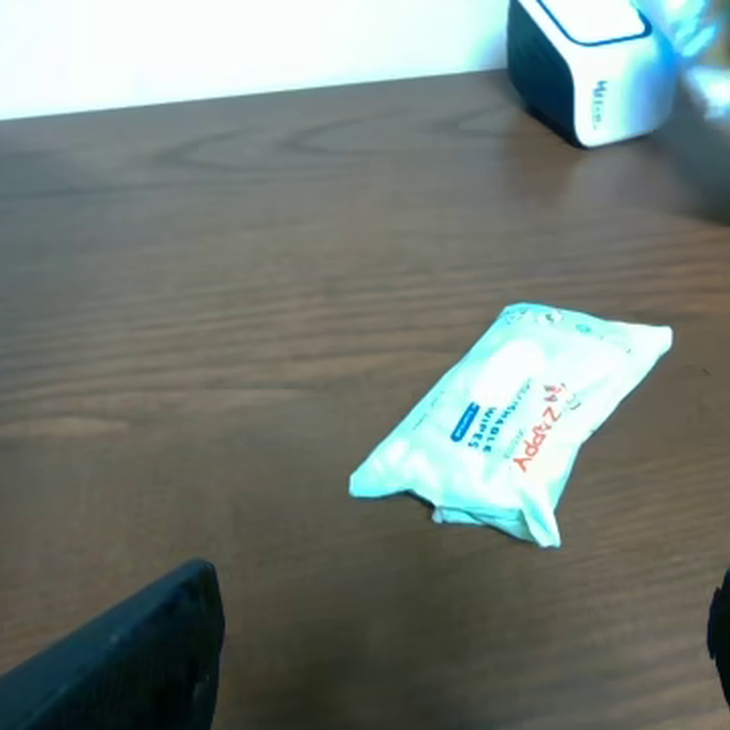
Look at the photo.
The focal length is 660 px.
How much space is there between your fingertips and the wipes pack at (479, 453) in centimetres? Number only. 14.9
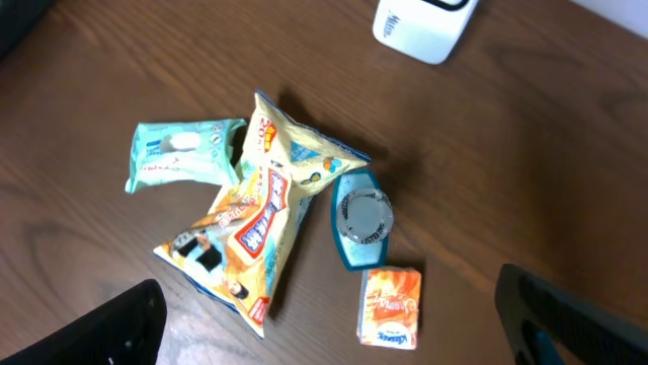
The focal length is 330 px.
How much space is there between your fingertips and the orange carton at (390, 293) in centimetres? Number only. 23.6
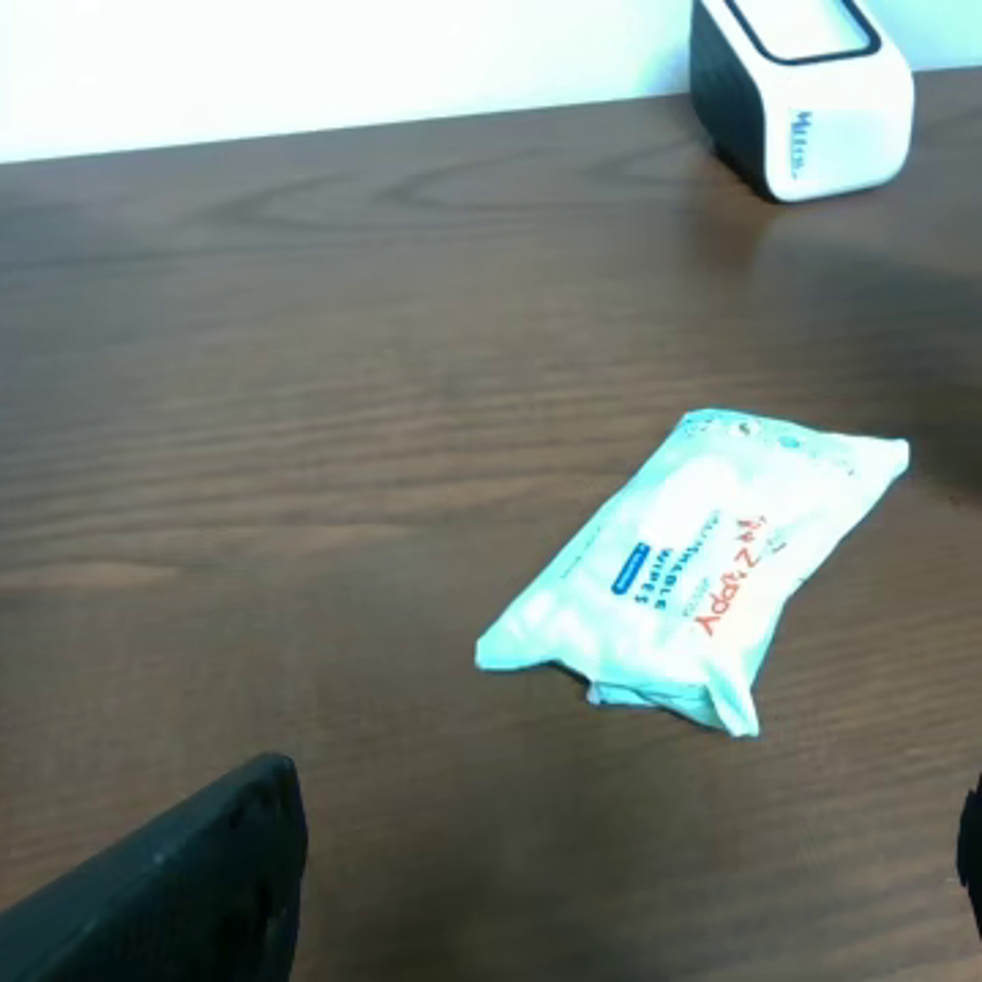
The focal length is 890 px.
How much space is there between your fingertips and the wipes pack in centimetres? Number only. 15.0
